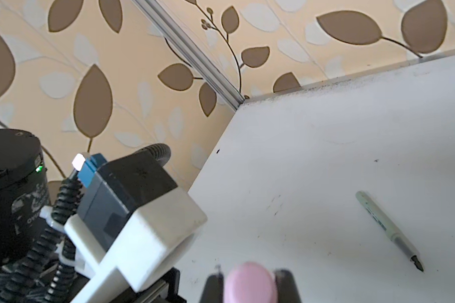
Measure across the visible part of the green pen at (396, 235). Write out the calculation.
True size ≈ 11.1 cm
Endpoints: (357, 192), (422, 265)
Apparent size = √((422 - 357)² + (265 - 192)²) = 98 px
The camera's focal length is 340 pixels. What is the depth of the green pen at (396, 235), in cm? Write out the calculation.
Distance = focal length × true size / apparent size = 340 × 11.1 / 98 = 38.5 cm
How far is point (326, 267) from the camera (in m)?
0.400
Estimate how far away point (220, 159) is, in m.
0.779
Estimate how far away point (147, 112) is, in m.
0.848
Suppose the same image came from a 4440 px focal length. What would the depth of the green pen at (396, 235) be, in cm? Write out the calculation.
Distance = focal length × true size / apparent size = 4440 × 11.1 / 98 = 502.9 cm
